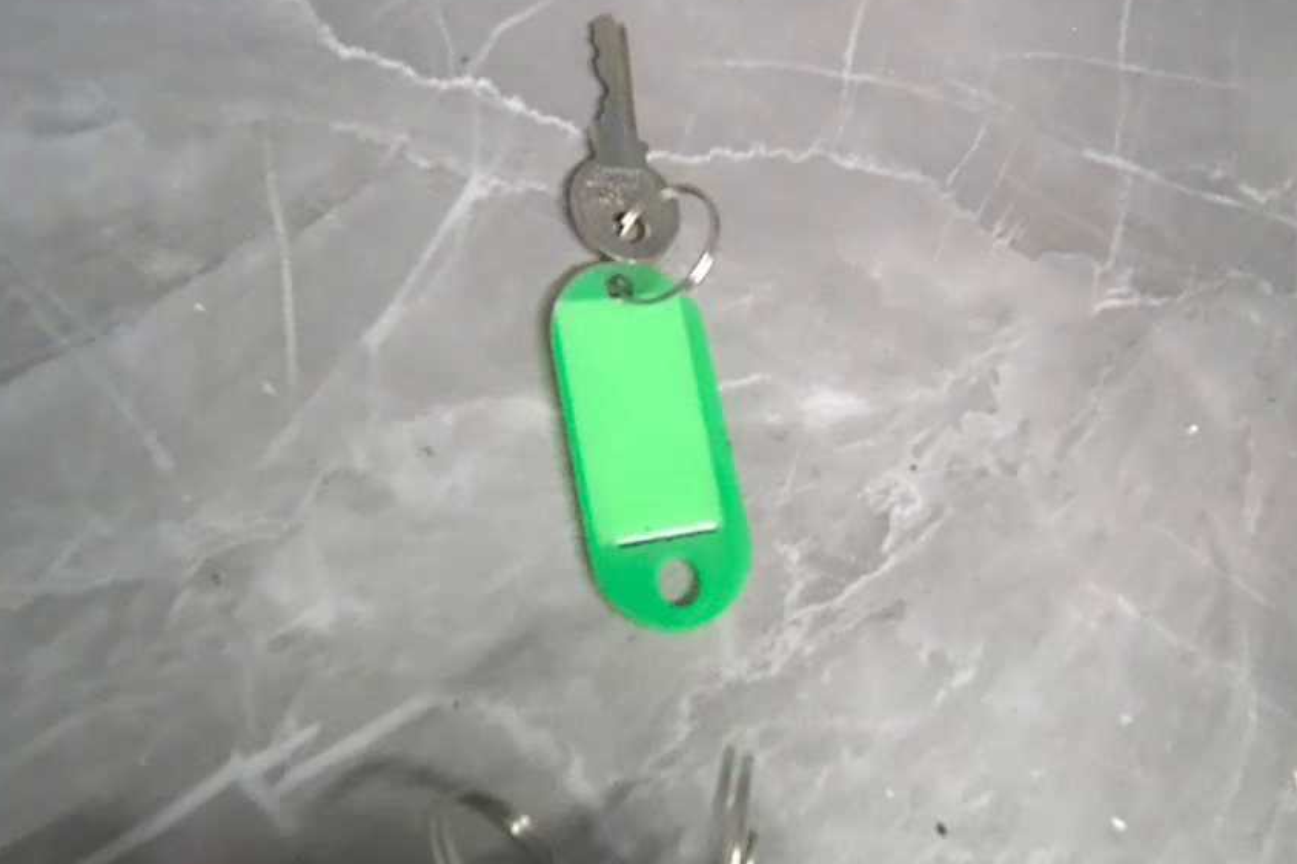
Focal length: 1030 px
Input: Taking image rows numbered from the bottom, is the row of the key at (623, 212) minus the row of the green tag at (664, 520) positive or negative?
Output: positive
Input: Which of the key at (623, 212) or the green tag at (664, 520) sits with a smaller gap to the image's lower border?
Output: the green tag
